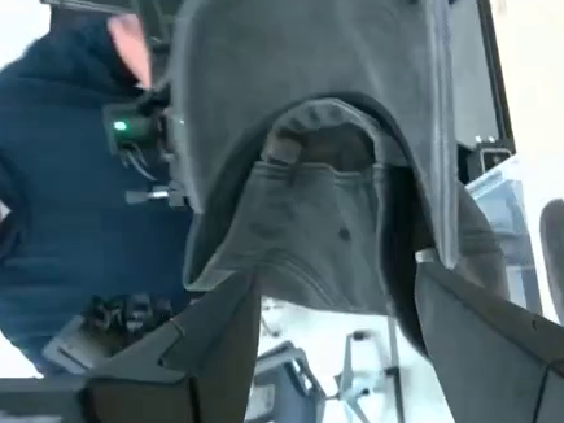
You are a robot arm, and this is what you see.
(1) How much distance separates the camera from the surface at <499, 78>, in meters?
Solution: It's 0.510 m away.
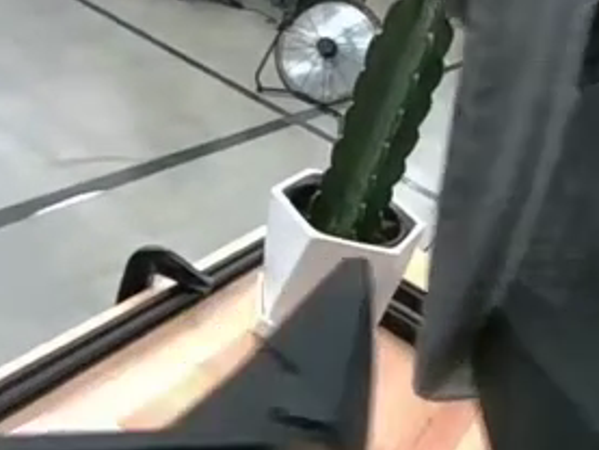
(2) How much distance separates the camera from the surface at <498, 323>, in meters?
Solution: It's 0.088 m away.
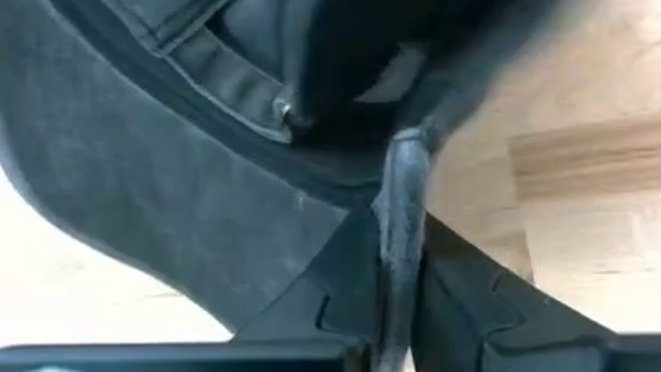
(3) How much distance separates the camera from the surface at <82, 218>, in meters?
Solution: It's 0.188 m away.
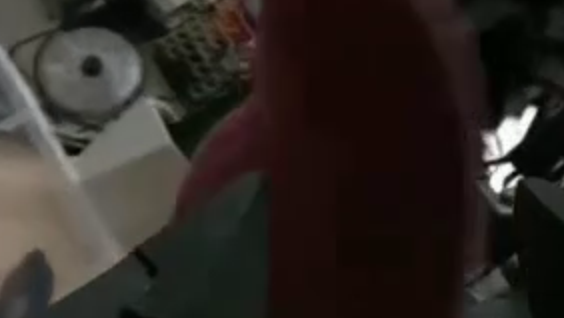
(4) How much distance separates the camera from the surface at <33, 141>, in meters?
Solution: It's 0.360 m away.
